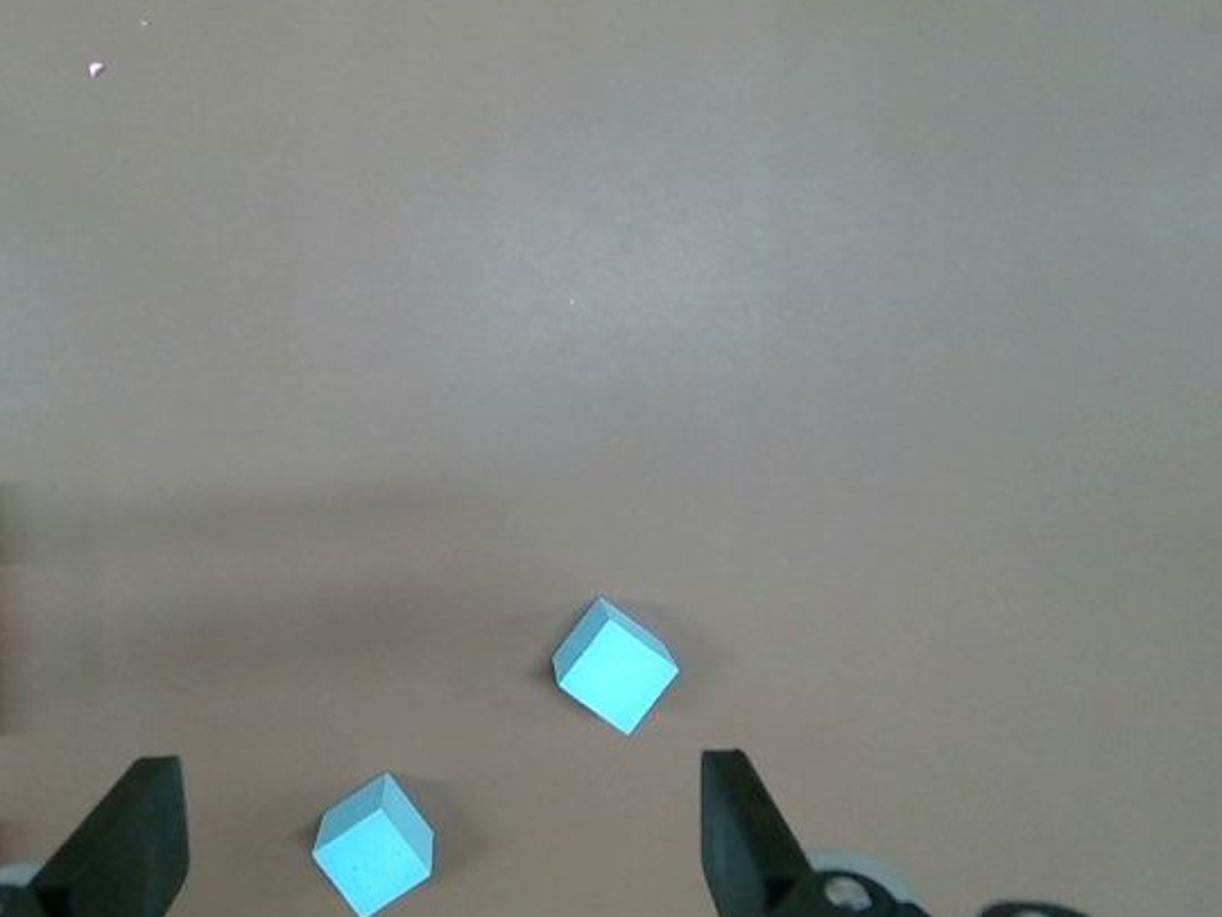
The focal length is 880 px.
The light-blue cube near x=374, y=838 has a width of 74 mm.
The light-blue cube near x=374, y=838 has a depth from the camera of 601 mm.
